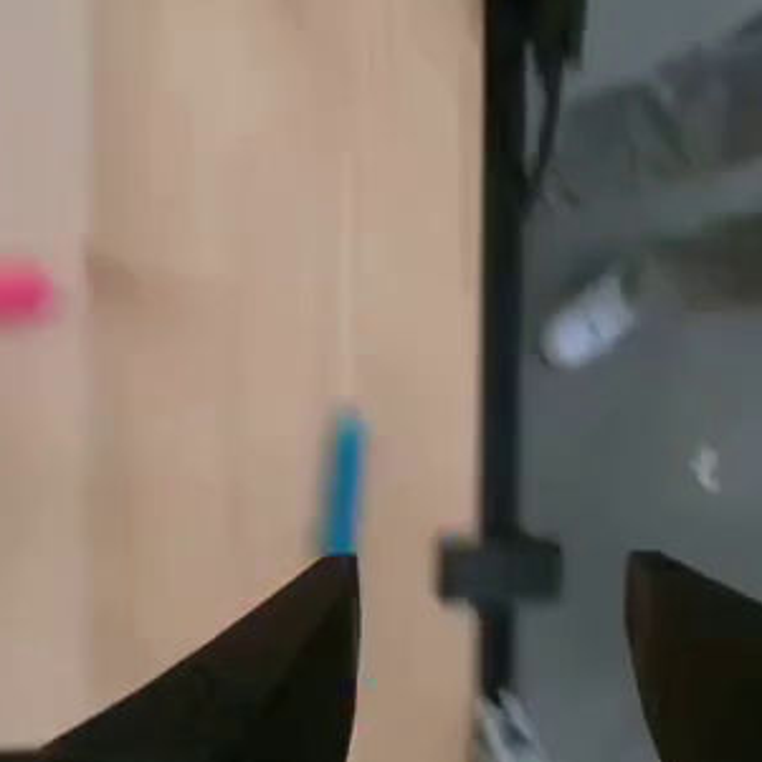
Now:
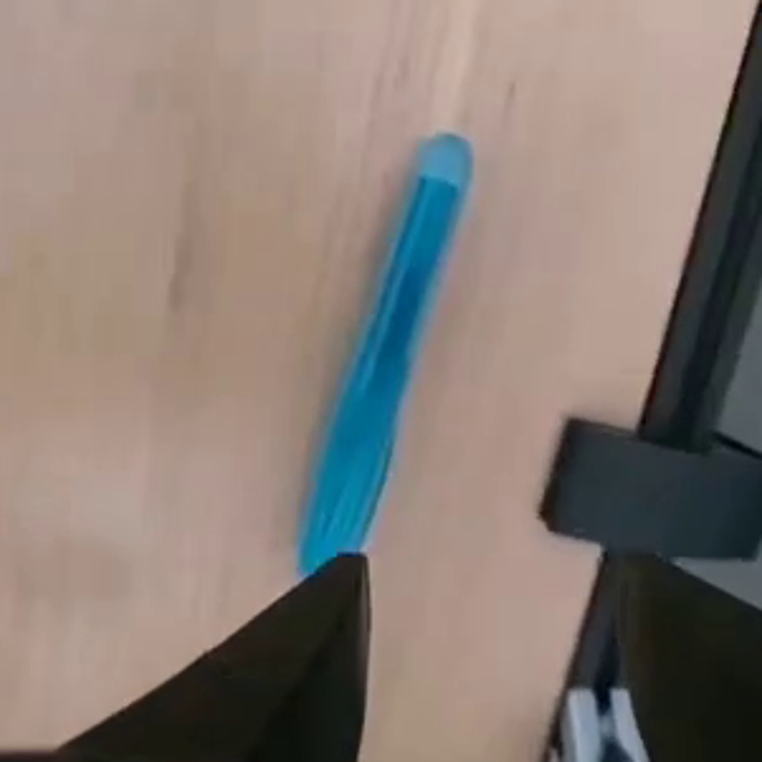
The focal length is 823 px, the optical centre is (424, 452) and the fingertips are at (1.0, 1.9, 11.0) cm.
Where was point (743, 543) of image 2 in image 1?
[549, 590]
